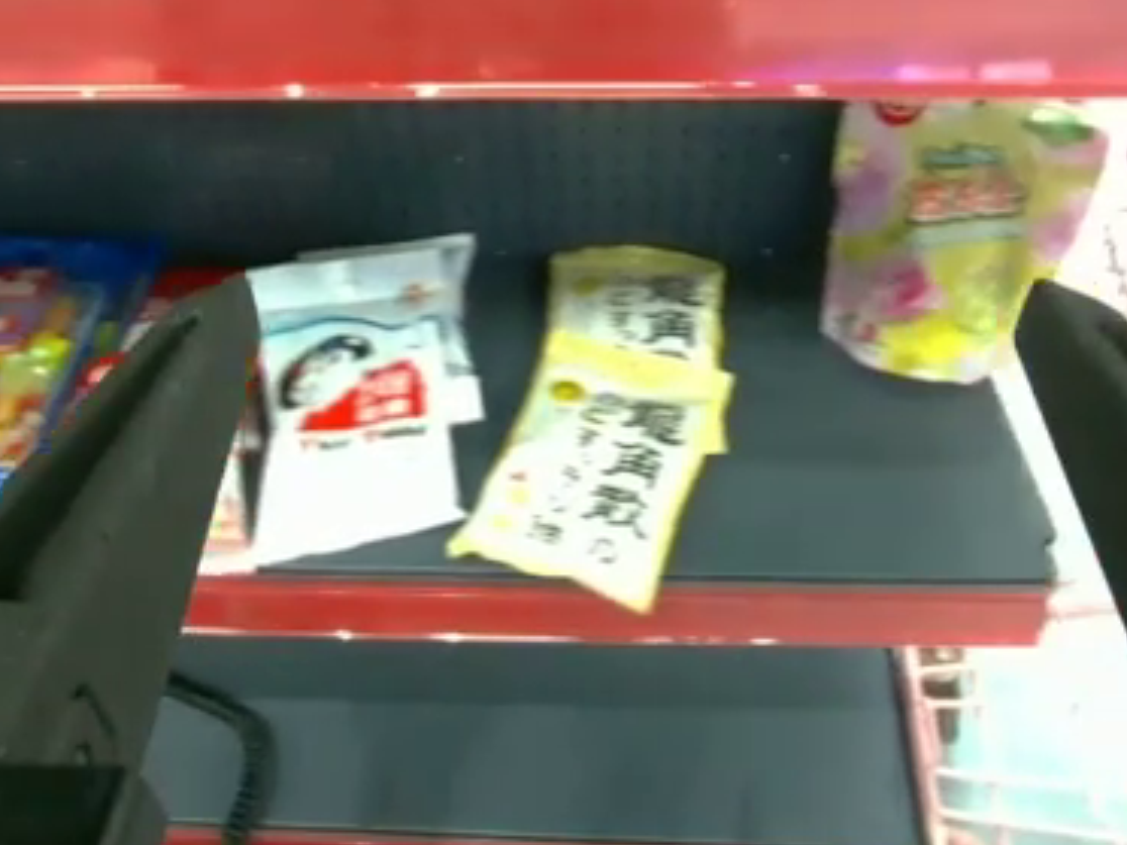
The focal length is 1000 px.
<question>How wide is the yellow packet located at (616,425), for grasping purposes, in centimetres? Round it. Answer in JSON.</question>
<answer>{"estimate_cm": 12}</answer>
